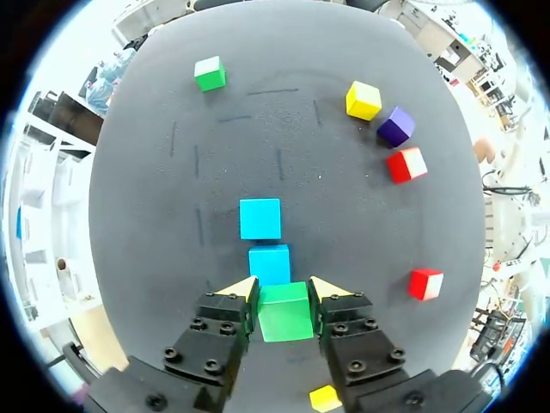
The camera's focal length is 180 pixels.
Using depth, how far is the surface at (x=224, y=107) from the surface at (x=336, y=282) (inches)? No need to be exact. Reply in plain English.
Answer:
They're about 9 in apart.
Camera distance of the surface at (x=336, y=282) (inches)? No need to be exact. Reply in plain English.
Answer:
The surface at (x=336, y=282) sits about 6 in away.
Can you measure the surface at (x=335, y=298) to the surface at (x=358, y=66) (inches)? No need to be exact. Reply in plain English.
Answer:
Straight line: 11 in.
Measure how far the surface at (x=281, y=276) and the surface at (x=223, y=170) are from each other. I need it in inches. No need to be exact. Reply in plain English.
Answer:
Looks like 4 in.
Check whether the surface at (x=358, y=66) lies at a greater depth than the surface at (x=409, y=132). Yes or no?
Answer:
yes
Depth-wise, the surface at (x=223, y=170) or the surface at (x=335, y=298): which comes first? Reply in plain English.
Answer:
Going with the surface at (x=335, y=298).
